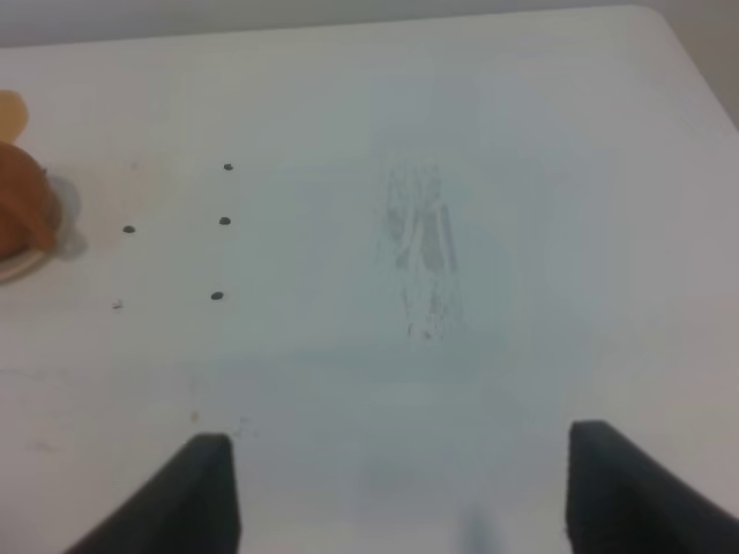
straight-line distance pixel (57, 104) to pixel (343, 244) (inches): 12
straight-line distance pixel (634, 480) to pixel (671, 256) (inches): 16
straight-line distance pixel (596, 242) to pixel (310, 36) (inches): 13
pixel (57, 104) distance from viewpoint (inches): 24
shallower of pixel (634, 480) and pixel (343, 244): pixel (634, 480)
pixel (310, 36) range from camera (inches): 26
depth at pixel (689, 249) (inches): 19
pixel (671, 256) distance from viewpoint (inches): 19
